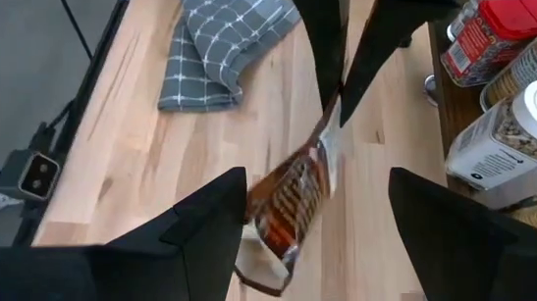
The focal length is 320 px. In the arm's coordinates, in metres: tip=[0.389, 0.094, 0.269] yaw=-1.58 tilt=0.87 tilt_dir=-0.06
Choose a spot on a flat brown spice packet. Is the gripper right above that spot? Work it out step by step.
Flat brown spice packet: pixel (289, 197)
Going straight down, the gripper lands at: (317, 186)
Gap right in the image ≈ -0.011 m
Gap up in the image ≈ -0.006 m
Image right, in the arm's axes = (cos(yaw), sin(yaw)) = (cos(-1.58), sin(-1.58)) = (-0.009, -1.000)
Image up, in the arm's axes = (-sin(yaw), cos(yaw)) = (1.000, -0.009)
Move = gap right × image right + gap up × image up = -0.011 × (-0.009, -1.000) + (-0.006) × (1.000, -0.009) = (-0.006, 0.011) m
New position = tip + move = (0.389, 0.094) + (-0.006, 0.011) = (0.383, 0.105) m
Length of the move = √((-0.006)² + 0.011²) = 0.013 m
Lined up (within 0.02 m)? 0.013 < 0.02, so yes
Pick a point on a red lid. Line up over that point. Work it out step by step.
Red lid: pixel (505, 21)
Going straight down, the gripper lands at: (317, 186)
Gap right in the image ≈ 0.185 m
Gap up in the image ≈ 0.183 m
Image right, in the arm's axes = (cos(yaw), sin(yaw)) = (cos(-1.58), sin(-1.58)) = (-0.009, -1.000)
Image up, in the arm's axes = (-sin(yaw), cos(yaw)) = (1.000, -0.009)
Move = gap right × image right + gap up × image up = 0.185 × (-0.009, -1.000) + 0.183 × (1.000, -0.009) = (0.181, -0.187) m
New position = tip + move = (0.389, 0.094) + (0.181, -0.187) = (0.570, -0.093) m
Length of the move = √(0.181² + (-0.187)²) = 0.260 m
Lined up to begin with (within 0.02 m)? 0.260 ≥ 0.02, so no
